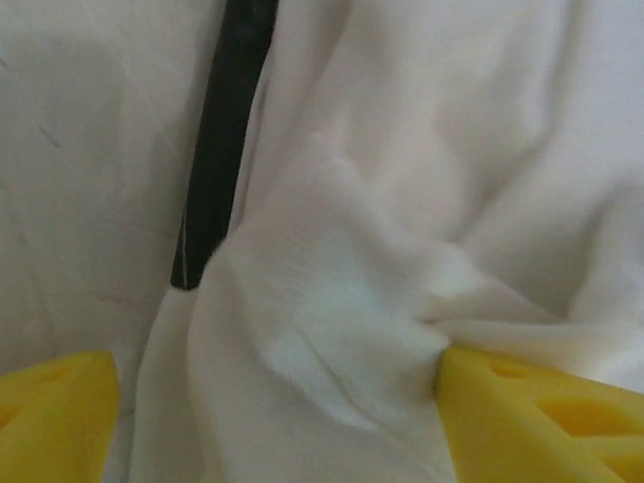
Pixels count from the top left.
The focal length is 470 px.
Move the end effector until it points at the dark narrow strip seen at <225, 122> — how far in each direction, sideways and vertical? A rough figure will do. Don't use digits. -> ten millimetres left / forty-three millimetres up
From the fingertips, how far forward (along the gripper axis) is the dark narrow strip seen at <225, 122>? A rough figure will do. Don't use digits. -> twenty-seven millimetres
